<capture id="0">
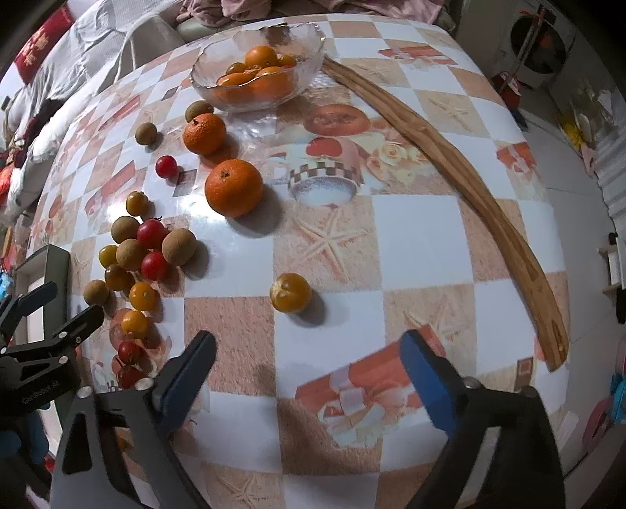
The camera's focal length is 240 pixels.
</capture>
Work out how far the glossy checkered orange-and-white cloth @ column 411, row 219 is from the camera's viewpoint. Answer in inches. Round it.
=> 6
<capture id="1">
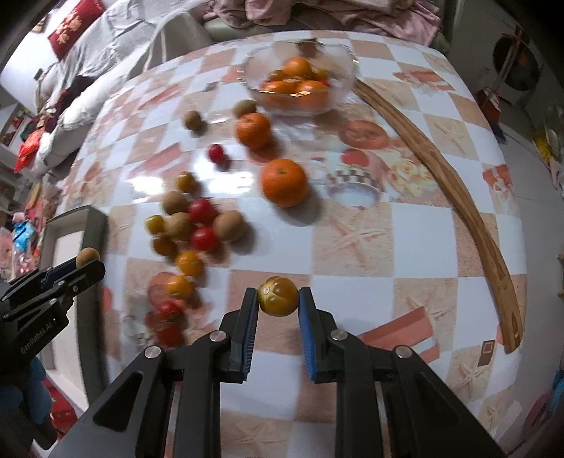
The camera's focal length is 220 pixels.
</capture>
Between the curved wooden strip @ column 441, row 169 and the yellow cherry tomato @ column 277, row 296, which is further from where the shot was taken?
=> curved wooden strip
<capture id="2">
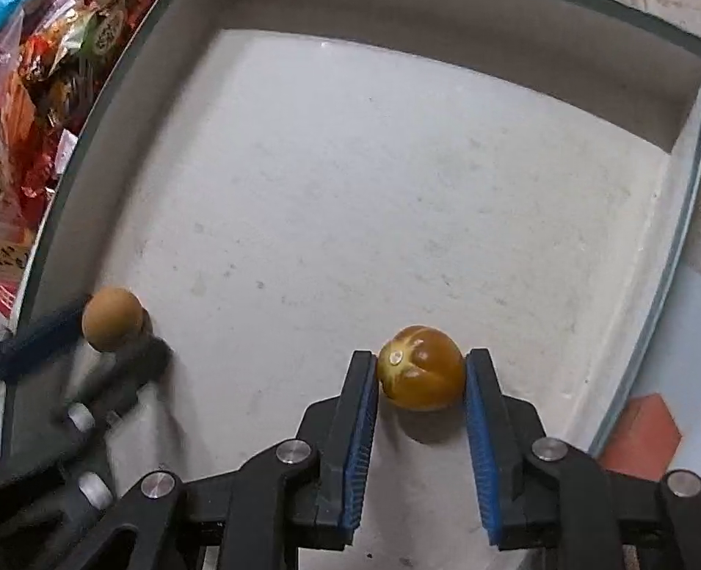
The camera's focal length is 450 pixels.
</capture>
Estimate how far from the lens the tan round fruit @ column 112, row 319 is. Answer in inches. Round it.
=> 6
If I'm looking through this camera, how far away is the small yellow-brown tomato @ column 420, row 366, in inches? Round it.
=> 4
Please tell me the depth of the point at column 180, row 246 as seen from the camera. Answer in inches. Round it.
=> 7
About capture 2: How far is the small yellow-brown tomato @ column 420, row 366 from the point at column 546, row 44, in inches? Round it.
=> 4
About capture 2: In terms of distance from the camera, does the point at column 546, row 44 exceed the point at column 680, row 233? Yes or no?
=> yes
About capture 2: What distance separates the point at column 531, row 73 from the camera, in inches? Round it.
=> 5
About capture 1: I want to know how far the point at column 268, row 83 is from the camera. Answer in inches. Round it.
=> 7
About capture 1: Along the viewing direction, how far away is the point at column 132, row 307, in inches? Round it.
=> 7
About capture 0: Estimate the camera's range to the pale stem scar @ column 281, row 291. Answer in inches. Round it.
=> 5
